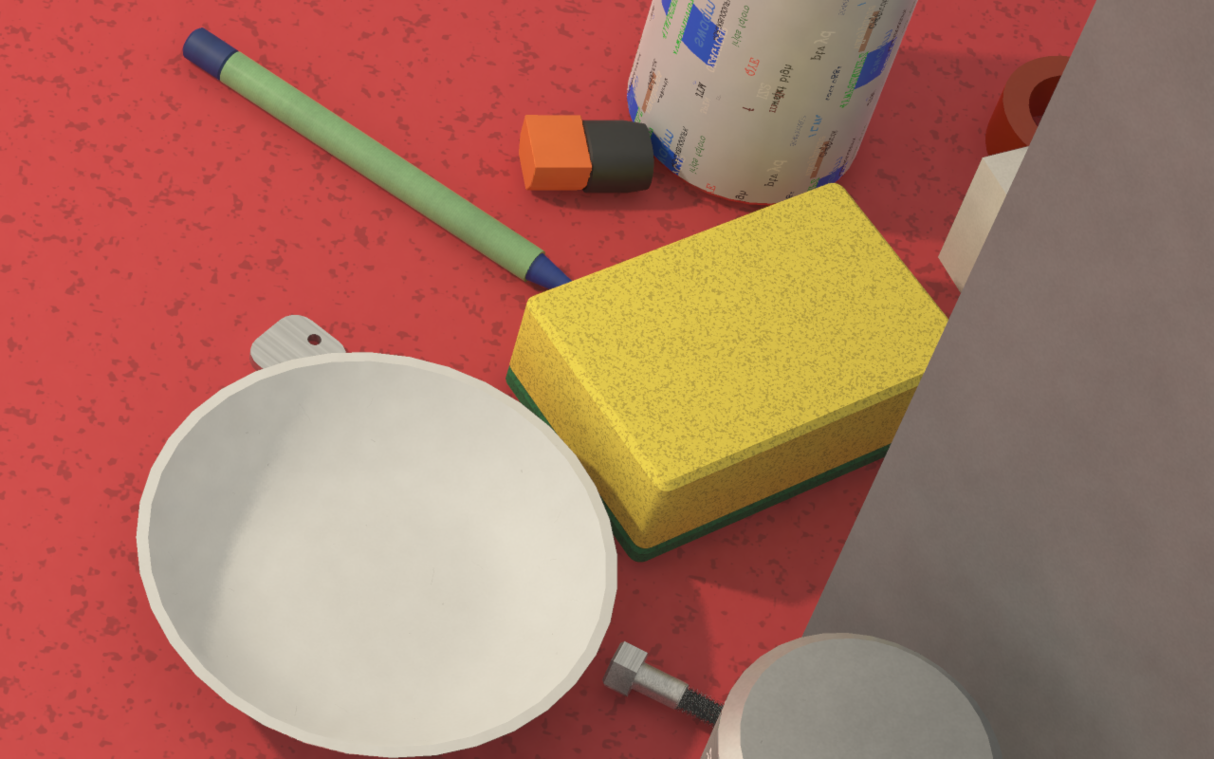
The bolt seen at 656,684 vs the surface at 1020,143: is the first one nearer the camera?
Yes.
Depth of the sponge seen at 729,366 from the viewer in centimetres?
About 85.0 cm.
Which of the two, the plug seen at 585,154 or the surface at 1039,320, is further from the camera?
The plug seen at 585,154.
Looking at this photo, what's the depth of the bowl seen at 377,554 in centimetres?
About 83.0 cm.
